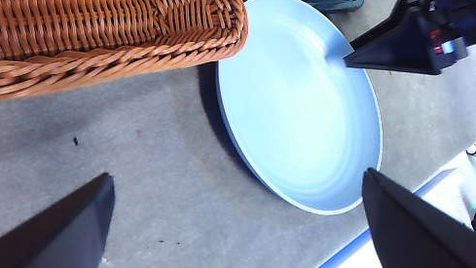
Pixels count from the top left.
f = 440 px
[request] What lateral correction lines the TCP up with the plate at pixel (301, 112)?
[A] left: 5.6cm [B] right: 5.6cm
[reply] B
[request] What lateral correction lines the TCP up with the basket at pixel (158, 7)?
[A] right: 6.3cm [B] left: 6.3cm
[reply] B
[request] What depth does the camera see the plate at?
[A] 41.0cm [B] 68.4cm
[reply] A
[request] tcp to the basket along the approach axis, how far
[A] 22.4cm [B] 40.6cm
[reply] A
[request] I'd like to know the vertical offset, gripper frame, from my fingers' line to the basket. (in cm)
[reply] Up: 0.4cm.
